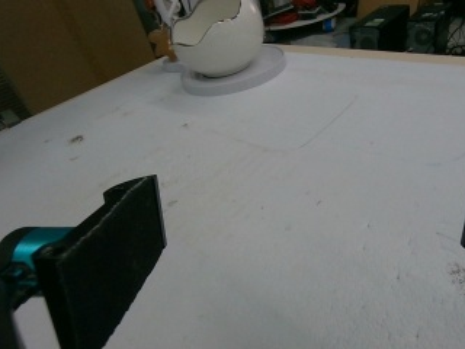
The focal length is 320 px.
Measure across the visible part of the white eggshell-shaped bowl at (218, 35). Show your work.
Physical size ≈ 13.4 cm
Opposite edges: (172, 38), (262, 38)
Apparent size = 262 - 172 = 90 px
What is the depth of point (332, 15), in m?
2.755
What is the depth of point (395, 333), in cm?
15.9
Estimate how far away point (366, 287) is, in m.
0.181
